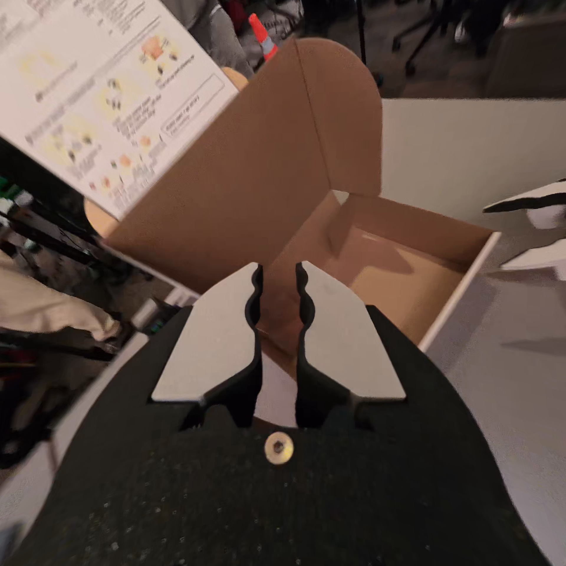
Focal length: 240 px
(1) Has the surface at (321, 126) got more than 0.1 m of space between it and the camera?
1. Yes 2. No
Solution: 1. Yes
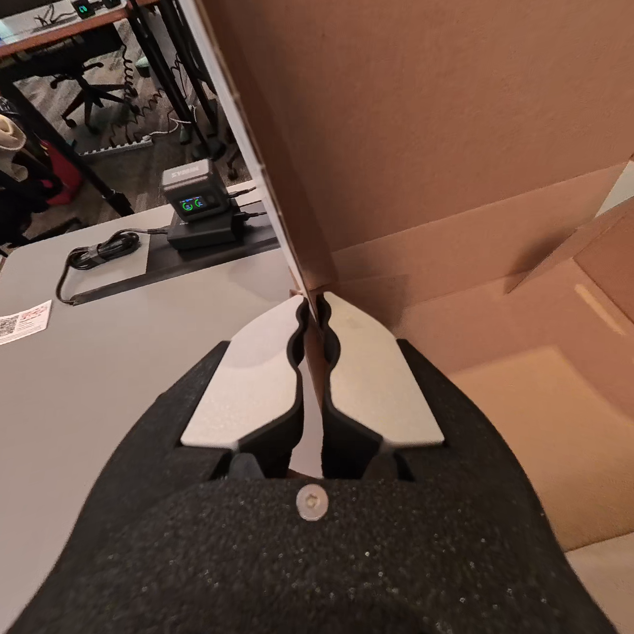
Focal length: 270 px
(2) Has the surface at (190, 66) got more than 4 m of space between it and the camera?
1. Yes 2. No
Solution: 2. No
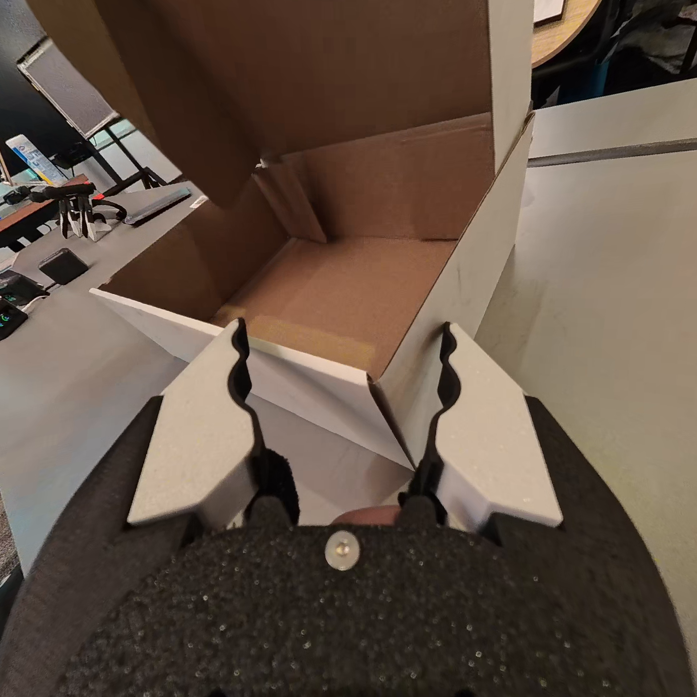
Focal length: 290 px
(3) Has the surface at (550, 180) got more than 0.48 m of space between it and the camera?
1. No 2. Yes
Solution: 1. No
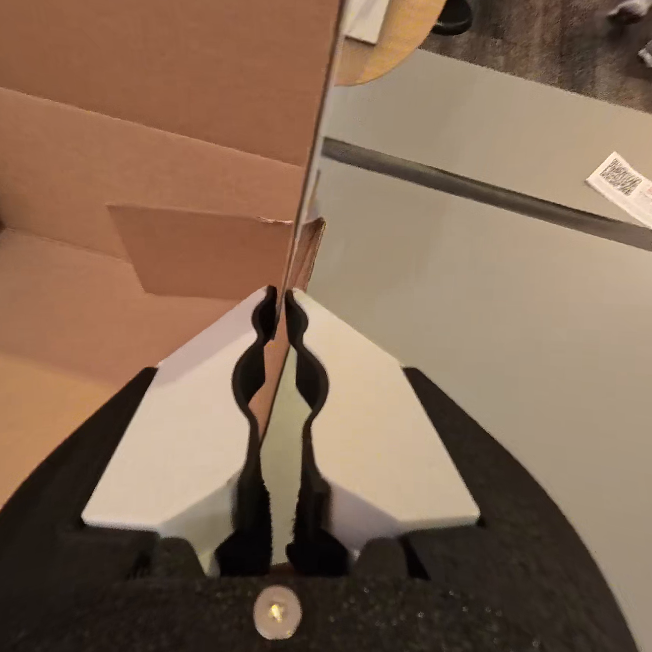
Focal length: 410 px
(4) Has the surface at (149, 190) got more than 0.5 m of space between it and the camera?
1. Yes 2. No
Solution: 2. No
